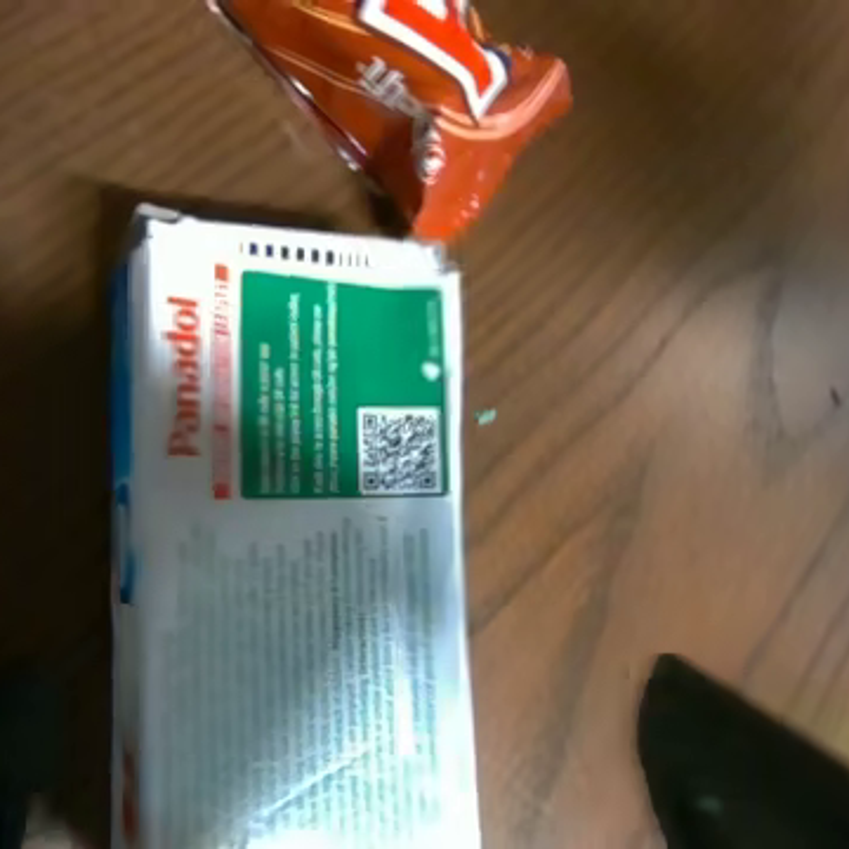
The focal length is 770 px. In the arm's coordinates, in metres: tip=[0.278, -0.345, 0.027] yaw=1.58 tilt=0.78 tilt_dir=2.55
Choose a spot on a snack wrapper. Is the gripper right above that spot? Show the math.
Snack wrapper: at (430, 97)
Where the gripper would land: (289, 684)
Offset right in the image ≈ 0.025 m
Offset up in the image ≈ 0.096 m
Image right, in the arm's axes = (cos(yaw), sin(yaw)) = (cos(1.58), sin(1.58)) = (-0.009, 1.000)
Image up, in the arm's axes = (-sin(yaw), cos(yaw)) = (-1.000, -0.009)
Move = offset right × image right + offset up × image up = 0.025 × (-0.009, 1.000) + 0.096 × (-1.000, -0.009) = (-0.096, 0.024) m
New position = tip + move = (0.278, -0.345) + (-0.096, 0.024) = (0.182, -0.321) m
Distance to move = √((-0.096)² + 0.024²) = 0.099 m
Lined up (within 0.02 m)? 0.099 ≥ 0.02, so no
